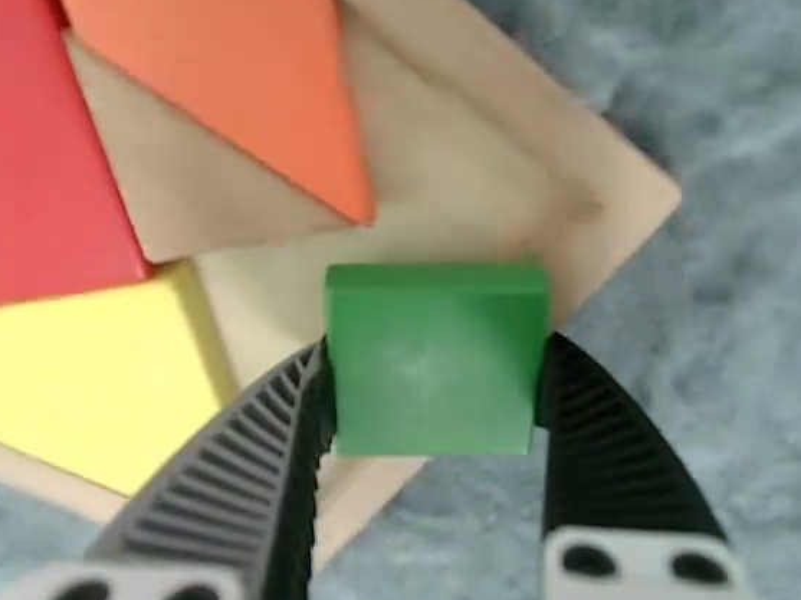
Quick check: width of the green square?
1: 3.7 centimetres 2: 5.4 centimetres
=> 1
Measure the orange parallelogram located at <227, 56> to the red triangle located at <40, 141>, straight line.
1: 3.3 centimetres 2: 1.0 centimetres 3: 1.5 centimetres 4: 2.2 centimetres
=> 1
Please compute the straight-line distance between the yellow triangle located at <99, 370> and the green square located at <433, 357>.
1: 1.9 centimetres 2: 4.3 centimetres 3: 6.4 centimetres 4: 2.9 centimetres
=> 3
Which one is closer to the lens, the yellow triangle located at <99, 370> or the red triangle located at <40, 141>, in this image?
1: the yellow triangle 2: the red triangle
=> 2
